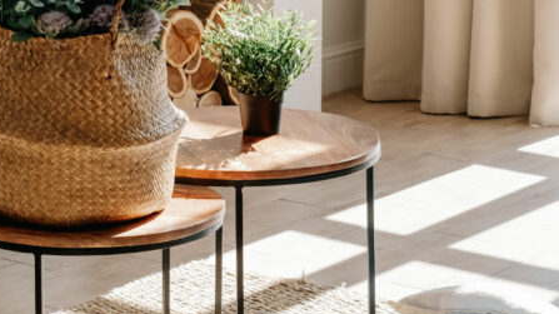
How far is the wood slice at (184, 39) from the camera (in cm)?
603.9
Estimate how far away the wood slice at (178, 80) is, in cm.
611.0
